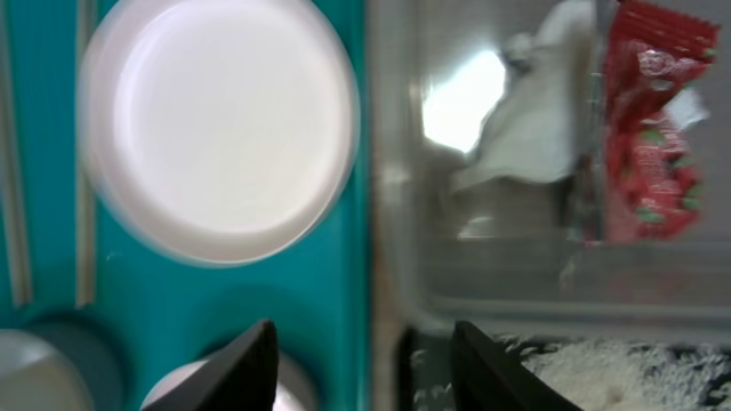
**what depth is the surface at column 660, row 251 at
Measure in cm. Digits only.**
21.1

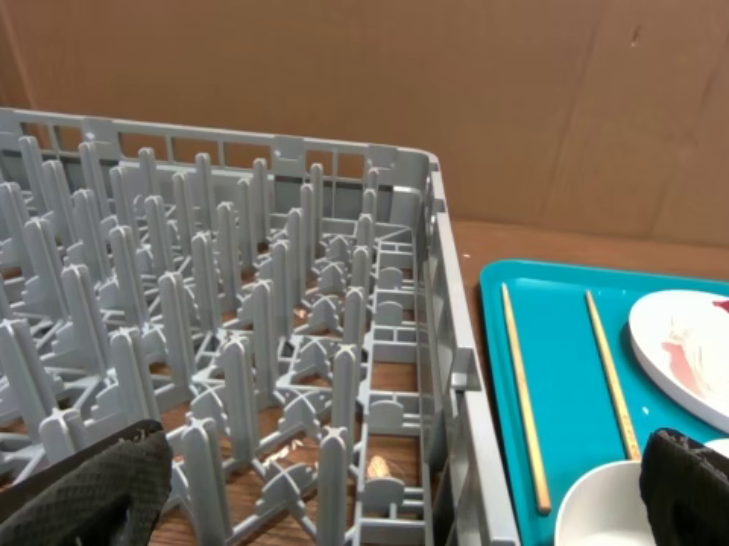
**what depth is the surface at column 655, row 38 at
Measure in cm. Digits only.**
48.3

